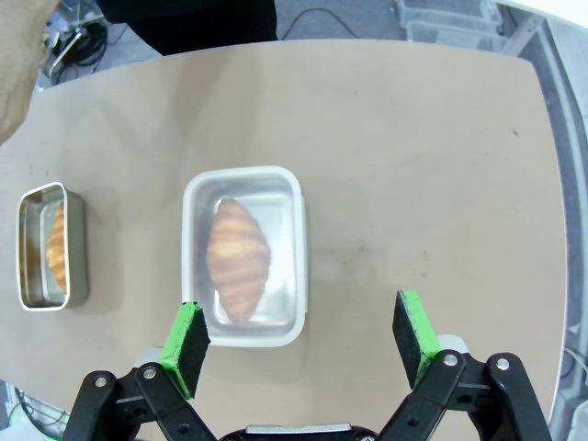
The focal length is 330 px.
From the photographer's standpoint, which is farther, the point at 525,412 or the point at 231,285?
the point at 231,285

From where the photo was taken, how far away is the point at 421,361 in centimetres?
9.6

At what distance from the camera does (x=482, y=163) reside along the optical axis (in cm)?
38.4

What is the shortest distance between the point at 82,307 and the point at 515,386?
52.4 cm

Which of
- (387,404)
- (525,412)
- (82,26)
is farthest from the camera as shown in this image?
(82,26)

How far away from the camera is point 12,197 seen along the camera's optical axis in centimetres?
47.6

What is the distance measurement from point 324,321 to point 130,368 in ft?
0.92

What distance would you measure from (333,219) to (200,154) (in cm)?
19.4

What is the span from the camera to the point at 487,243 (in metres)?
0.37

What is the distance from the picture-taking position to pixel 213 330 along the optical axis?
1.249 feet

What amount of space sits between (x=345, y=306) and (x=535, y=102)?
15.98 inches

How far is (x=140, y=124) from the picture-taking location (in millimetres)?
451

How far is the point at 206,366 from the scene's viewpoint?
392 mm

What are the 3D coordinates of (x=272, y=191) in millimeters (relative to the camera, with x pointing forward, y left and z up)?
(400, 26, 43)

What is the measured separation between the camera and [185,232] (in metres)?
0.35

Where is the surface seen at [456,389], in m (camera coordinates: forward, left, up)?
(0.081, -0.047, -0.047)

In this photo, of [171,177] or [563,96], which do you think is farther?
[563,96]

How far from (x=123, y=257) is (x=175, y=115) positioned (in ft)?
0.70

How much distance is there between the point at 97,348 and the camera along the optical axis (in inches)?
16.26

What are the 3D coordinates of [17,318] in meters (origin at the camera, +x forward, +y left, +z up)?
(0.440, 0.497, -0.164)

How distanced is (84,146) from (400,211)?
48.5 cm

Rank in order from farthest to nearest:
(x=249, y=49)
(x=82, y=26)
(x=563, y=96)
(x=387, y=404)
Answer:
(x=82, y=26) > (x=563, y=96) > (x=249, y=49) > (x=387, y=404)

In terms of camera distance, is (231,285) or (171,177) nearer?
(231,285)
